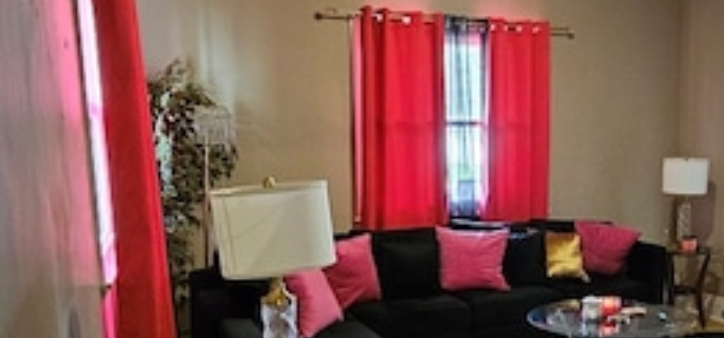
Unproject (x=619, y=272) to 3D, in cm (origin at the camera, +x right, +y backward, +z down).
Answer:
(169, -499, 67)

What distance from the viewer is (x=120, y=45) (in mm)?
3066

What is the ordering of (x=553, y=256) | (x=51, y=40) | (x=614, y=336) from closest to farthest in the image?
1. (x=51, y=40)
2. (x=614, y=336)
3. (x=553, y=256)

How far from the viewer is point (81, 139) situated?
8.75 ft

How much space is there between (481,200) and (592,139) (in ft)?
3.32

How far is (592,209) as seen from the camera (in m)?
5.63

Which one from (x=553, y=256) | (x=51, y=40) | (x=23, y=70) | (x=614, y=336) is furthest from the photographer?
(x=553, y=256)

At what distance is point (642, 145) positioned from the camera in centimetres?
571

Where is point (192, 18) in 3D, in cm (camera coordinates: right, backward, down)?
(-87, -481, -81)

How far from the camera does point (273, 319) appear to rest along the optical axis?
246 cm

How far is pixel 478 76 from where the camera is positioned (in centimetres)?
523

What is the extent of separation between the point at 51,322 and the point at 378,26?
3.60 m

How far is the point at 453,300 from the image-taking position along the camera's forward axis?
4.51 metres

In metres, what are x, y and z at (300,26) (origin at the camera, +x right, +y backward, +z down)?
(-0.31, -4.99, -0.82)

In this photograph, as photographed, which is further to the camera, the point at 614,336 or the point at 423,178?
the point at 423,178

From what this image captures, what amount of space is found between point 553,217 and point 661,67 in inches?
55.6

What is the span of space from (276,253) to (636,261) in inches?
135

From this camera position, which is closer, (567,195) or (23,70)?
(23,70)

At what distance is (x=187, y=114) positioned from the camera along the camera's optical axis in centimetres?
456

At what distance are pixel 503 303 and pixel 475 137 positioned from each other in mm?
1228

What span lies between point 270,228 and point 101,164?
1107mm

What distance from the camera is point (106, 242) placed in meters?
3.17

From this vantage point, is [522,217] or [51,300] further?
[522,217]
